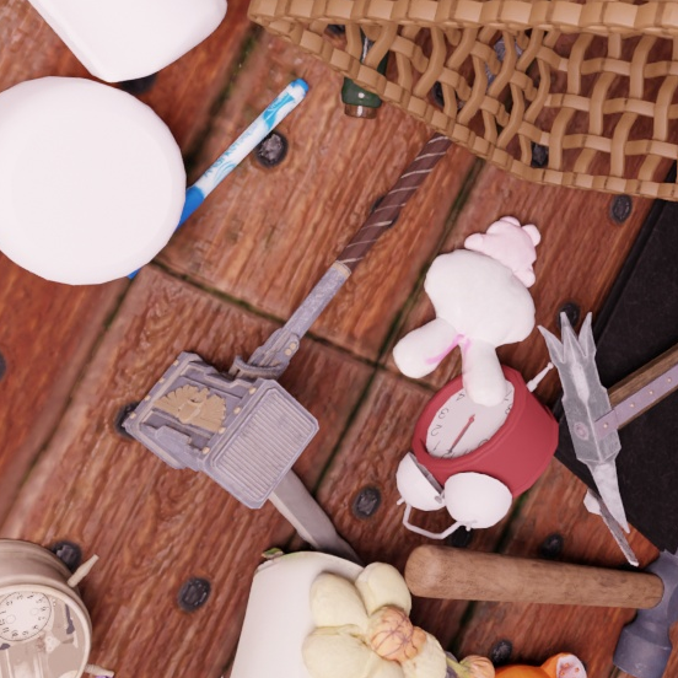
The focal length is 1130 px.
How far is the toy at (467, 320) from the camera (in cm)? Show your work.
Opposite edges: (534, 226), (466, 395)
Actual size across the view ≈ 11.2 cm
Size in the image = √((534 − 466)² + (395 − 226)²) = 182 px
Depth = focal length × actual size / size in the image = 1130 × 11.2 / 182 = 69.5 cm
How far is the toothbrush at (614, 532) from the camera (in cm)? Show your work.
Opposite edges: (585, 493), (639, 563)
Actual size across the view ≈ 5.7 cm
Size in the image = √((639 − 585)² + (563 − 493)²) = 88 px
Depth = focal length × actual size / size in the image = 1130 × 5.7 / 88 = 73.2 cm
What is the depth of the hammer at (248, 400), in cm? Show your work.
Opposite edges: (450, 139), (153, 454)
Actual size across the view ≈ 24.2 cm
Size in the image = √((450 − 153)² + (454 − 139)²) = 433 px
Depth = focal length × actual size / size in the image = 1130 × 24.2 / 433 = 63.2 cm
